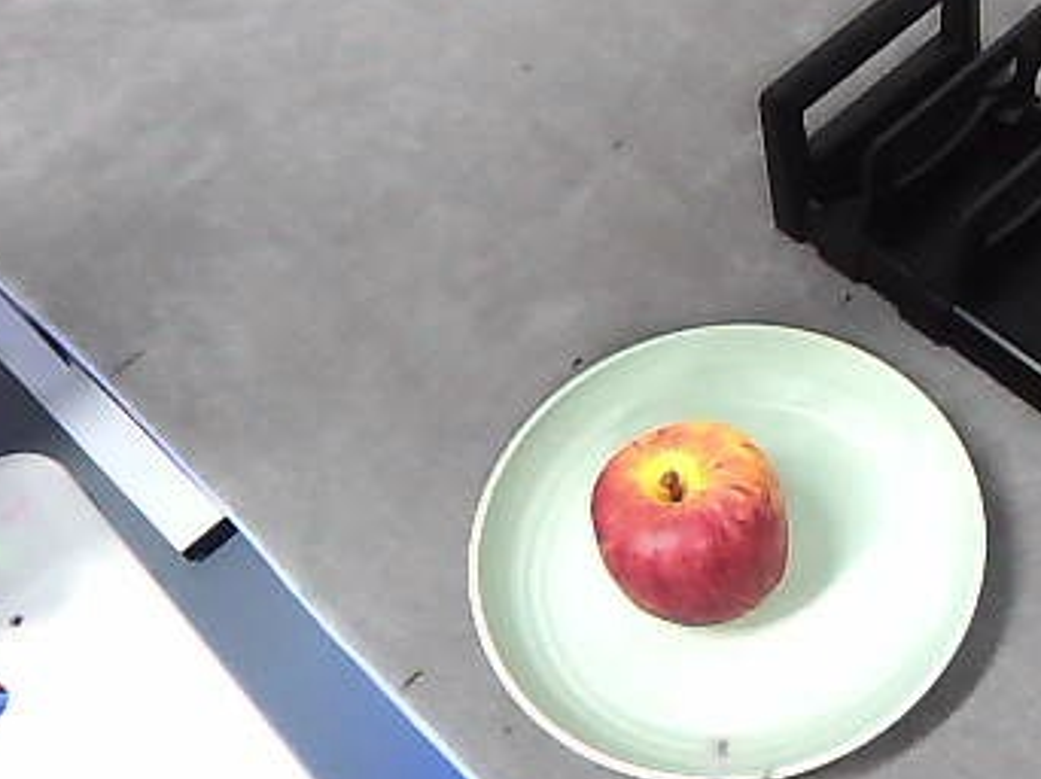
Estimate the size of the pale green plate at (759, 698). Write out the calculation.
Physical size ≈ 19.7 cm
Endpoints: (473, 555), (984, 555)
Size in pixels = 984 − 473 = 511 px
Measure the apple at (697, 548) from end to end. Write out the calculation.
Physical size ≈ 7.3 cm
Endpoints: (667, 428), (716, 623)
Size in pixels = √((716 − 667)² + (623 − 428)²) = 201 px
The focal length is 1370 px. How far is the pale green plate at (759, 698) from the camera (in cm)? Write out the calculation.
Depth = focal length × physical size / size in pixels = 1370 × 19.7 / 511 = 52.8 cm
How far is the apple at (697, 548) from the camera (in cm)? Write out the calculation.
Depth = focal length × physical size / size in pixels = 1370 × 7.3 / 201 = 49.8 cm
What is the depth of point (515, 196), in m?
0.647
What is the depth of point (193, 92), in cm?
70.3
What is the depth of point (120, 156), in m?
0.689
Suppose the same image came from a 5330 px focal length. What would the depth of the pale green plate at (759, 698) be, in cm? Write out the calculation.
Depth = focal length × physical size / size in pixels = 5330 × 19.7 / 511 = 205.5 cm
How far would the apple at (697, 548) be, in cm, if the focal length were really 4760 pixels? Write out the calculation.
Depth = focal length × physical size / size in pixels = 4760 × 7.3 / 201 = 172.9 cm
